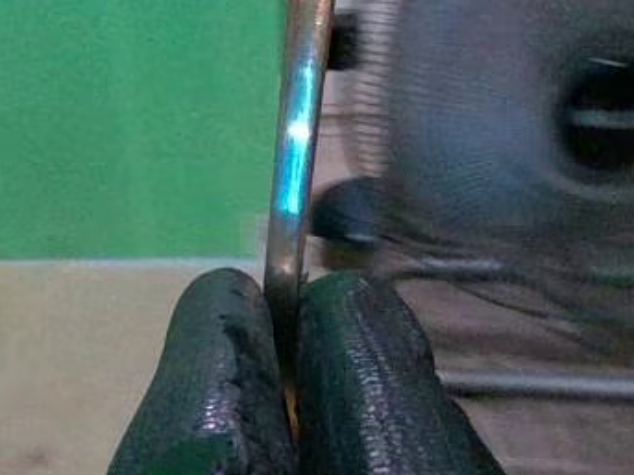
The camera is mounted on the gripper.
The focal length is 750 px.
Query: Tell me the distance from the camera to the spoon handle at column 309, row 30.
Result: 92 mm
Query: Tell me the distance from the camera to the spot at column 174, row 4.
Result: 384 mm
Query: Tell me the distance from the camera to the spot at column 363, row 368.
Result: 73 mm
